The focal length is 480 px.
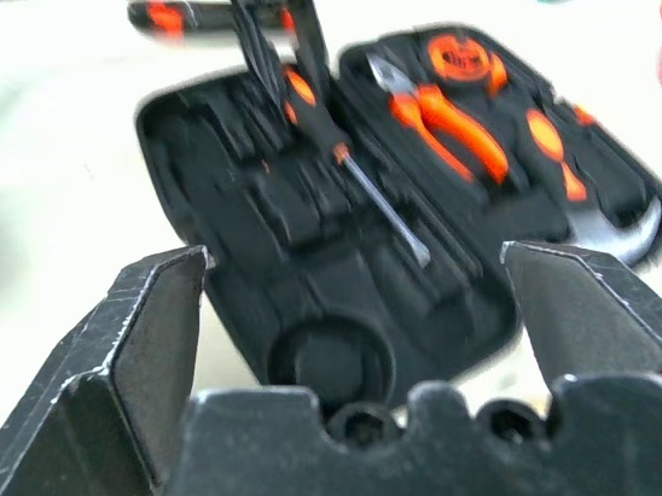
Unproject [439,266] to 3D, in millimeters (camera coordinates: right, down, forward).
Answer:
(57, 9, 253)

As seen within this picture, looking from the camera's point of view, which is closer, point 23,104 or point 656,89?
point 23,104

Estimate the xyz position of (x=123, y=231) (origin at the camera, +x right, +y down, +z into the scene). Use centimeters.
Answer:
(-11.3, -0.9, 26.0)

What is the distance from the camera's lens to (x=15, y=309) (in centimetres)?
23.2

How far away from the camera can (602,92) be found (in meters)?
0.387

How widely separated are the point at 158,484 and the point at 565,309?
0.227ft

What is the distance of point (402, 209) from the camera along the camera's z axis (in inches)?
10.79

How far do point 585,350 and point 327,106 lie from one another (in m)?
0.261

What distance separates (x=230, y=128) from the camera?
0.979 feet

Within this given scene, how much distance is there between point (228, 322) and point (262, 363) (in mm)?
27

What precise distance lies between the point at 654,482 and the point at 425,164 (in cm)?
25.5

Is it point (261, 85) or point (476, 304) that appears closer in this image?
point (476, 304)

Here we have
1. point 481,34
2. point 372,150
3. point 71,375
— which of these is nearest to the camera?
point 71,375

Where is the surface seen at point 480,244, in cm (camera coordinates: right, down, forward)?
(7.9, -0.2, 25.2)

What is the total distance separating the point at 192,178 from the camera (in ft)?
0.911

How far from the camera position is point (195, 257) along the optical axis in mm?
95

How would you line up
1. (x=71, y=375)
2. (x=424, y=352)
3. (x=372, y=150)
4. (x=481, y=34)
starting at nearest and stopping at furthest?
(x=71, y=375), (x=424, y=352), (x=372, y=150), (x=481, y=34)

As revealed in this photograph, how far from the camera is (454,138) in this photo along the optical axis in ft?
1.018

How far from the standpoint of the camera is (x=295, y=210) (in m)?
0.265

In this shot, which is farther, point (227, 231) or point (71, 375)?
point (227, 231)

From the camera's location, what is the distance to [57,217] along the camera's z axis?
0.265 metres

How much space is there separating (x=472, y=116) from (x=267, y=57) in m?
0.139

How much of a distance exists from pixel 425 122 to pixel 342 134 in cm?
5.9
